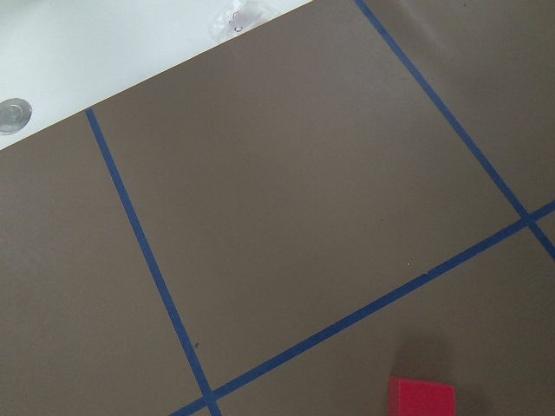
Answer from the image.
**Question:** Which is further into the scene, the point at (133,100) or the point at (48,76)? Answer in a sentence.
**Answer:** Comparing the point at (133,100) with the point at (48,76), the object at greater depth is the point at (48,76).

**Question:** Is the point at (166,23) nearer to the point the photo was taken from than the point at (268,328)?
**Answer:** No.

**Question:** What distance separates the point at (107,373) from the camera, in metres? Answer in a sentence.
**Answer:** The point at (107,373) has a depth from the camera of 0.442 m.

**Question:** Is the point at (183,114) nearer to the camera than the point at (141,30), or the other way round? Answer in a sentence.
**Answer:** Of the two, the point at (141,30) and the point at (183,114), the one nearest the camera is the point at (183,114).

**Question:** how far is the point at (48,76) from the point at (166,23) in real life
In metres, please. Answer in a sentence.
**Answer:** As the crow flies, the point at (166,23) to the point at (48,76) is 0.221 m.

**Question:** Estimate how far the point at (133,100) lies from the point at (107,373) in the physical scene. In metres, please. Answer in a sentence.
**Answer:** The straight-line distance between the point at (107,373) and the point at (133,100) is 0.346 m.

